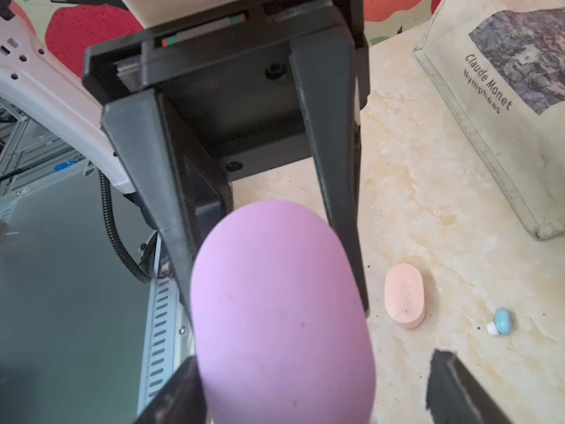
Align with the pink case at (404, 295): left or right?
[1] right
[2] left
1
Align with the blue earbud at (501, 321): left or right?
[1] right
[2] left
1
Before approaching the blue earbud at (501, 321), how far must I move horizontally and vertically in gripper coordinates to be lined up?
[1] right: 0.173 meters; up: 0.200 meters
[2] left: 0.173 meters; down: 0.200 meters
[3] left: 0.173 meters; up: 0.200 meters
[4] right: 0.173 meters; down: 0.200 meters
4
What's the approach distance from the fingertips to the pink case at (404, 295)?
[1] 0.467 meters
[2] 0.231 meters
2
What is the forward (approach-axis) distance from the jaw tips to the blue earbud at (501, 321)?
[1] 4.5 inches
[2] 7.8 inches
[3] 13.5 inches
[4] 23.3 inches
2
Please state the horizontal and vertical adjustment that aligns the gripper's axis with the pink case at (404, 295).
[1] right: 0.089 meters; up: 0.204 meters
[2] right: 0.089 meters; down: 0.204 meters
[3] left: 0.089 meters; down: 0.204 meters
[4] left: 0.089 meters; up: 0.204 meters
2
